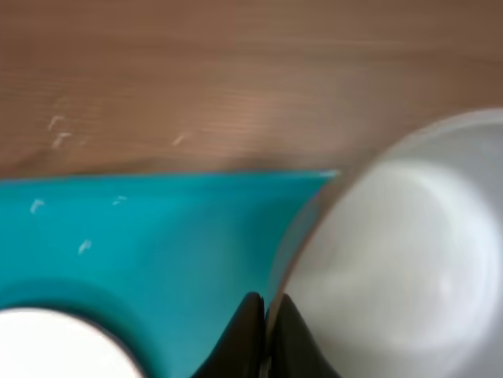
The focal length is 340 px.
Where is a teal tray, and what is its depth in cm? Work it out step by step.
Pixel: (137, 252)
Edges: (131, 176), (134, 355)
Span in the image = √((134 - 131)² + (355 - 176)²) = 179 px
True span ≈ 13.7 cm
Depth = focal length × true span / span in the image = 340 × 13.7 / 179 = 26.0 cm
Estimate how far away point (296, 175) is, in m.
0.26
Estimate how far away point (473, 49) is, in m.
0.26
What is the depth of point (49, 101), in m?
0.27
